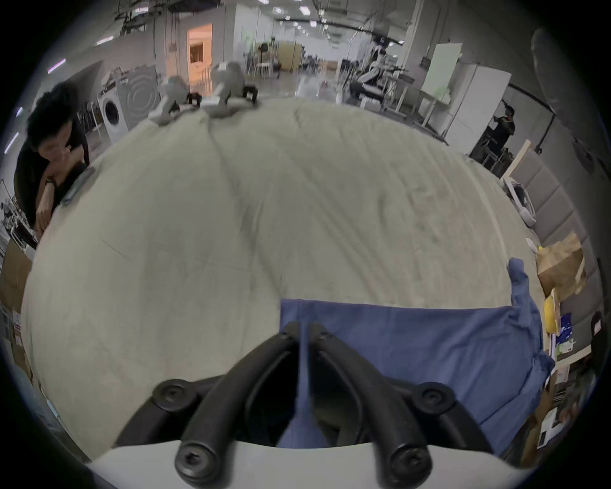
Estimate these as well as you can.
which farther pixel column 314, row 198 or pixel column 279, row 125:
pixel column 279, row 125
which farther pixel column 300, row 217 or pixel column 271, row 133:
pixel column 271, row 133
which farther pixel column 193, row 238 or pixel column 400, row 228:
pixel column 400, row 228
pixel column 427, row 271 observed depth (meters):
0.195
